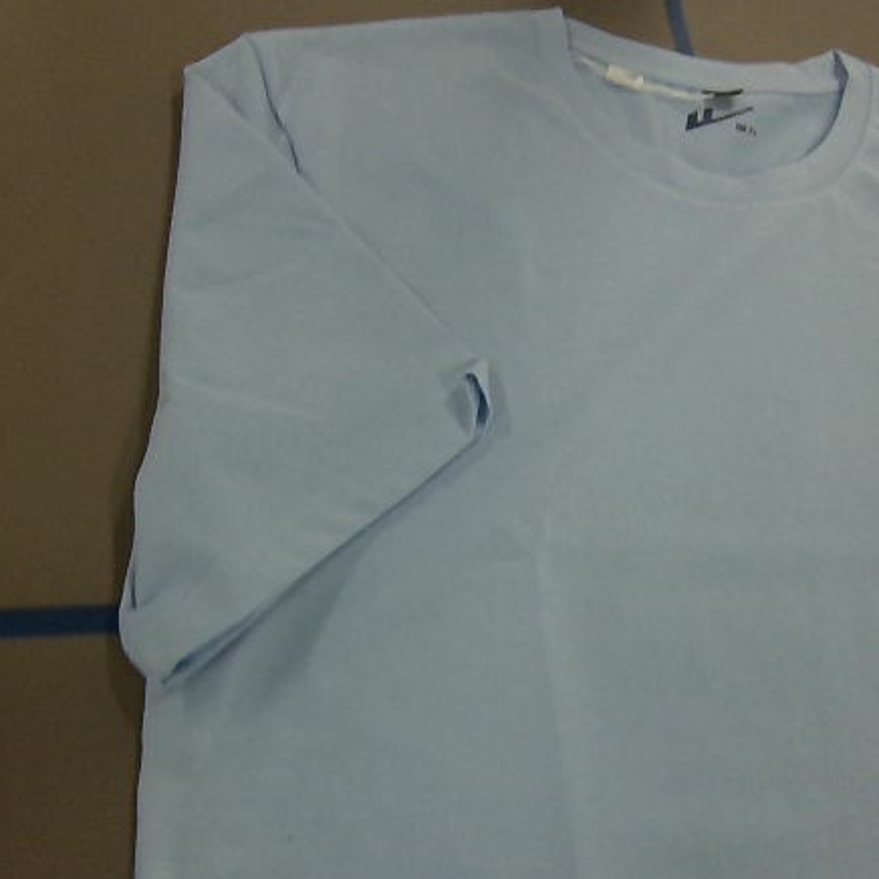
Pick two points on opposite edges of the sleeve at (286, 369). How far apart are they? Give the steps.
Real size ≈ 12.1 cm
Edge pixels: (161, 354), (485, 394)
Size in the image = √((485 - 161)² + (394 - 354)²) = 326 px
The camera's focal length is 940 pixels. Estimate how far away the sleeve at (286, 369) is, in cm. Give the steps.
Depth = focal length × real size / size in the image = 940 × 12.1 / 326 = 34.9 cm
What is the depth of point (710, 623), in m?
0.347
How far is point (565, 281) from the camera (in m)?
0.398
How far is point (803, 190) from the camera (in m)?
0.451
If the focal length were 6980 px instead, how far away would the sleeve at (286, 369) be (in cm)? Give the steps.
Depth = focal length × real size / size in the image = 6980 × 12.1 / 326 = 259.1 cm
